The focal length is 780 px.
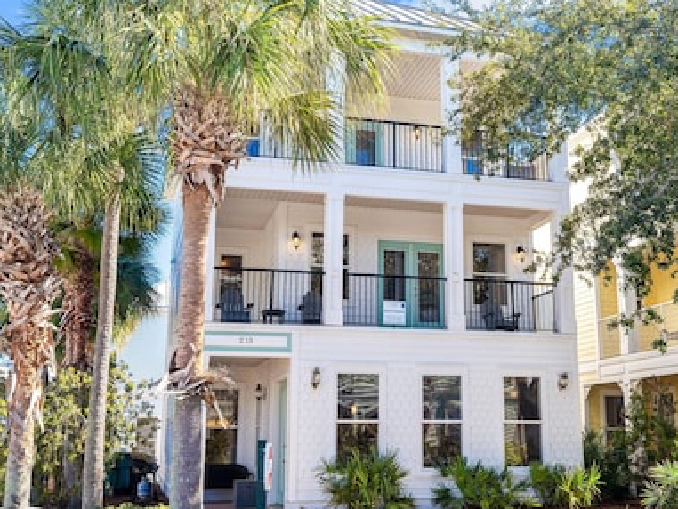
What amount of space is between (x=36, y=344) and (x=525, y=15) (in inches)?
345

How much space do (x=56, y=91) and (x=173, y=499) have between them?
4.75m

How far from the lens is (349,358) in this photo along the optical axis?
49.3 feet

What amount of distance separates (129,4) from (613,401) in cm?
1772

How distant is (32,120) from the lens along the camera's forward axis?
947 centimetres

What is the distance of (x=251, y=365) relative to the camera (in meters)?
18.2

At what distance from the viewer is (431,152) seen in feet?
55.2

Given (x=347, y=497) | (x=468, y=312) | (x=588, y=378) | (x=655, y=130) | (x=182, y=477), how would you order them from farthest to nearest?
(x=588, y=378) > (x=468, y=312) > (x=347, y=497) > (x=655, y=130) > (x=182, y=477)

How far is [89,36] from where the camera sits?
28.2 feet

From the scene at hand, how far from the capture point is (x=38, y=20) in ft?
31.6

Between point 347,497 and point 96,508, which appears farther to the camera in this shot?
point 347,497

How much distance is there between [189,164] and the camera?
29.5 feet

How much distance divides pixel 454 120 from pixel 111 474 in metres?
11.2

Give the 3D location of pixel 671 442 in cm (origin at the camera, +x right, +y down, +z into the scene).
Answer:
(672, 379, 1526)

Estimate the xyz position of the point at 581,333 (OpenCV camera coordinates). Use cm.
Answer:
(677, 221, 2130)

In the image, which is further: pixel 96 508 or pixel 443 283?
pixel 443 283

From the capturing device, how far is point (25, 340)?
9.89 metres

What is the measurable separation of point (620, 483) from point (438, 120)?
9.06m

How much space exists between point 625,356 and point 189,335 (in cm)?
1339

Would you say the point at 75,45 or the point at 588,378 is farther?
the point at 588,378

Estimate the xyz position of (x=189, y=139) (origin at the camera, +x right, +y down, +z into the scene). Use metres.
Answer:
(-1.69, -1.31, 8.97)

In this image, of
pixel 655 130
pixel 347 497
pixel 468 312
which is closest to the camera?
pixel 655 130

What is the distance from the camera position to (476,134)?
14147 mm
